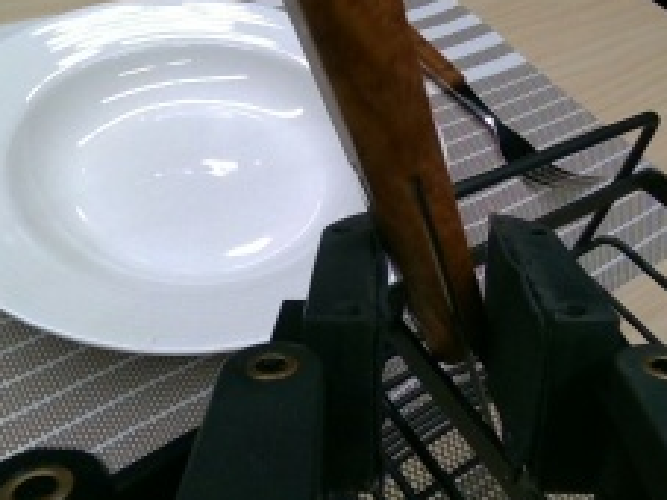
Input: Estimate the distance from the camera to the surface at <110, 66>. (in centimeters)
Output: 30.5
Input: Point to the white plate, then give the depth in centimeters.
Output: <124, 166>, 28.9 centimetres
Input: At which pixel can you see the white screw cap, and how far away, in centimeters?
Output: not in the image
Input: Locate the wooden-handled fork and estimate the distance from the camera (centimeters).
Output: <495, 127>, 34.0 centimetres
